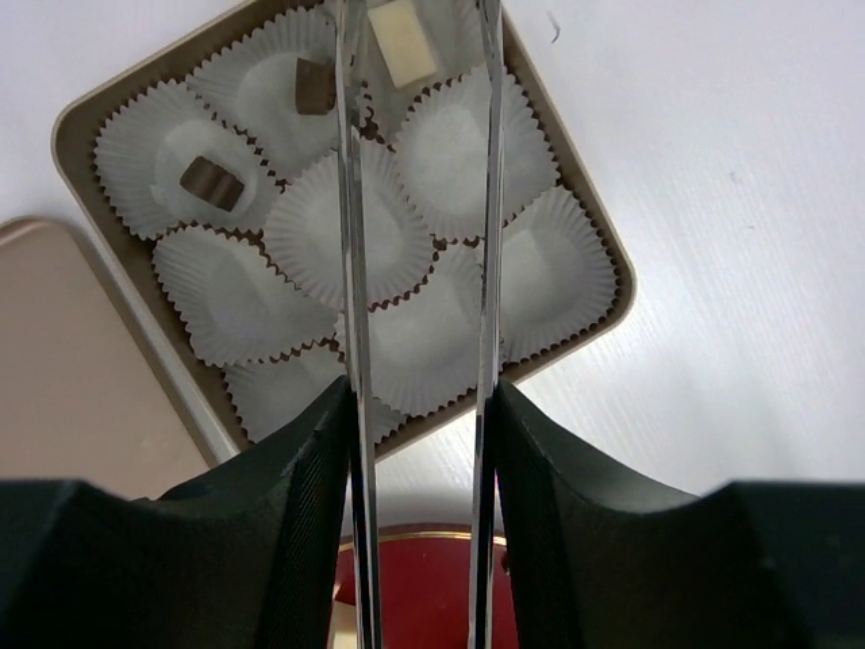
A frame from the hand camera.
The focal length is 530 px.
1. How distant is the tin box @ (64, 134) from the gripper fingertips?
A: 8 cm B: 17 cm
B
